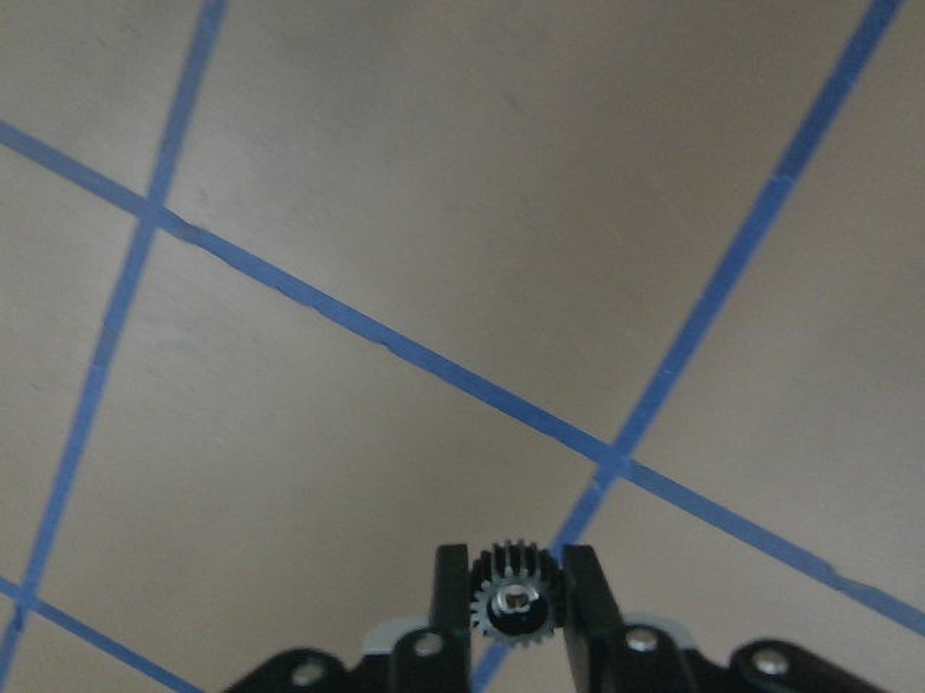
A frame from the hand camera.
The real width of the bearing gear is roughly 1.7 cm.
From the lens, the bearing gear is about 14.2 cm away.
